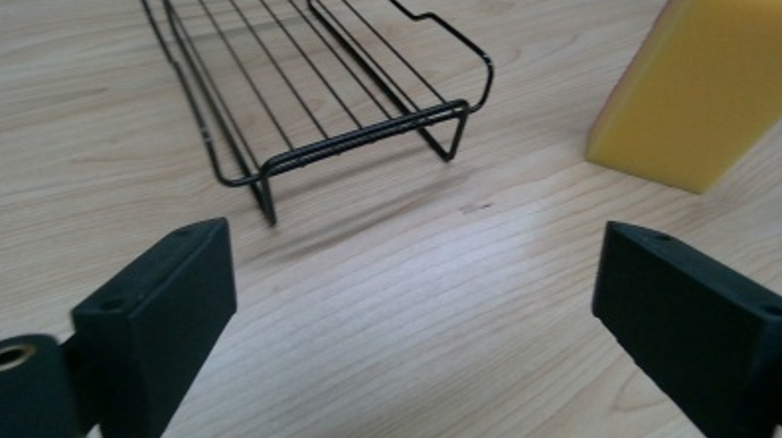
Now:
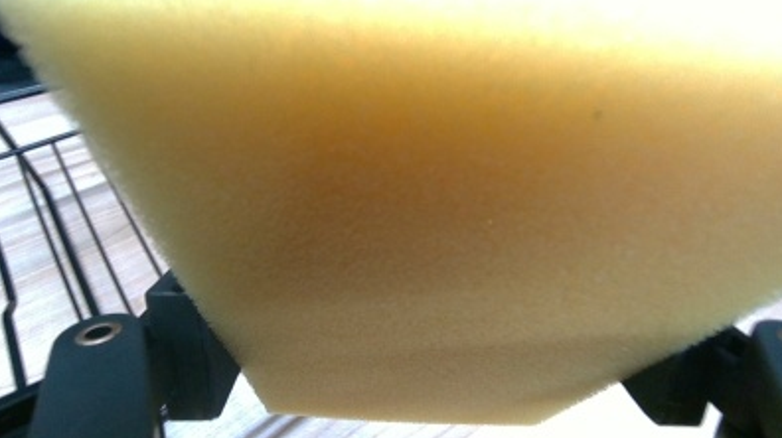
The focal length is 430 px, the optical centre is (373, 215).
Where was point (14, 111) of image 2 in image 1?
out of view
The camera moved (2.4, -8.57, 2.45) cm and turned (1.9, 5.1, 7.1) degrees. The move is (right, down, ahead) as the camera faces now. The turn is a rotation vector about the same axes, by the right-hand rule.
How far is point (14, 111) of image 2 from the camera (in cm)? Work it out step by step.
In image 1: out of view, so can't triangulate
Depth ≈ 31.2 cm
